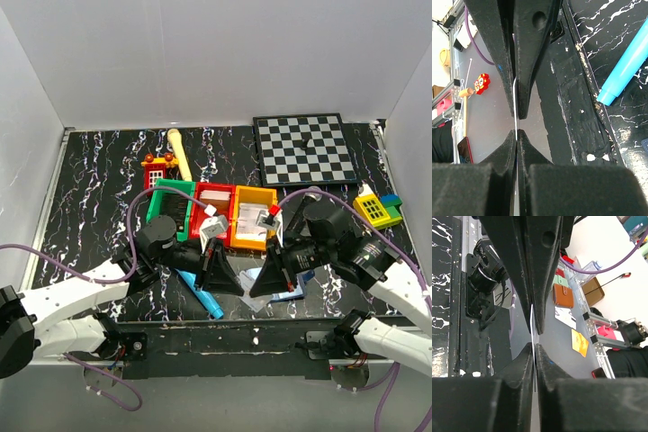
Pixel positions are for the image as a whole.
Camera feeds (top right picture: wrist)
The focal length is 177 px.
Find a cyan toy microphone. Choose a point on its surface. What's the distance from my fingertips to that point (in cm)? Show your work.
Where the fingertips would meet: at (517, 133), depth ~ 14.9 cm
Cyan toy microphone: at (631, 49), depth ~ 27.7 cm
Ahead = object depth - fingertip depth = 27.7 - 14.9 = 12.8 cm
Right of the fingertips ~ 18.0 cm
Down from the fingertips ~ -11.5 cm
Total distance = sqrt(ahead**2 + right**2 + down**2) = sqrt(12.8**2 + 18.0**2 + (-11.5)**2) = 24.9 cm
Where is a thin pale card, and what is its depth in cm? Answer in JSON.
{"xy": [515, 100], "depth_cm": 13.2}
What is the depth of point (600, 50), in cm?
34.4
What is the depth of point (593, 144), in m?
0.334
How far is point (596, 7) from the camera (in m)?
0.361
